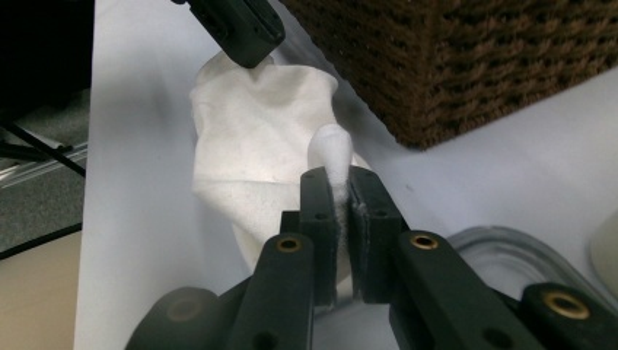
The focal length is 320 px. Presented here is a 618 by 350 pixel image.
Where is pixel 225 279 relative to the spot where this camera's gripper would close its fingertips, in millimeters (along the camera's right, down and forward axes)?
(-48, 43, 37)

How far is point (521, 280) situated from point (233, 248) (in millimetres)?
131

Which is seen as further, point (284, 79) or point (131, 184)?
point (131, 184)

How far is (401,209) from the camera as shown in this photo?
163 millimetres

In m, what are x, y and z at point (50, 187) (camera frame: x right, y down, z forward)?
(-0.937, 0.047, 1.139)

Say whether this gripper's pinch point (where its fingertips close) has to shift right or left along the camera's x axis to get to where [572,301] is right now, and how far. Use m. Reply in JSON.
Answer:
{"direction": "right", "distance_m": 0.036}

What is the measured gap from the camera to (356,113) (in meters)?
0.211

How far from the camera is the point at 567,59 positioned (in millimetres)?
178

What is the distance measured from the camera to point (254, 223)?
10.4 centimetres

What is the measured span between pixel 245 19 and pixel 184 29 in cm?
20.1

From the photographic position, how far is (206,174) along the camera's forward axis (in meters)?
0.126

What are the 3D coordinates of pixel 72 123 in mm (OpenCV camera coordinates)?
(-1029, -223, 1367)

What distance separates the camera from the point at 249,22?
0.148 m

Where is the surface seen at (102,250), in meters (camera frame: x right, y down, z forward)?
(-0.110, 0.040, 0.168)

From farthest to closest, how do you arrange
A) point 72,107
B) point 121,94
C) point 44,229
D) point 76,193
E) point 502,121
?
point 72,107 → point 76,193 → point 44,229 → point 121,94 → point 502,121

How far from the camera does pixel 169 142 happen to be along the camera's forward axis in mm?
214

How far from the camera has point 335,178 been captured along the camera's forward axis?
0.096m

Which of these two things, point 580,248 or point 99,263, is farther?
point 99,263

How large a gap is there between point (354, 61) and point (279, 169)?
0.116 metres

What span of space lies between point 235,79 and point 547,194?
6.66 inches

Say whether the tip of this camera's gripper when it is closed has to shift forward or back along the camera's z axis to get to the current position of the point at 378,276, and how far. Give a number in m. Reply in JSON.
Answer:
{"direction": "back", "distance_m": 0.036}

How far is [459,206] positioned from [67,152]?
1494 millimetres

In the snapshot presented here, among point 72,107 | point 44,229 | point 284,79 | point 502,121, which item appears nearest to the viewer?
point 284,79

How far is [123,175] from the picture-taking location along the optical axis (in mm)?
199

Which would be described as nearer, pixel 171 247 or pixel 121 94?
pixel 171 247

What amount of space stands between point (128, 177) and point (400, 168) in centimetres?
16.6

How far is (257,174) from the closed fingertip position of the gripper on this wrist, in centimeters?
3.2
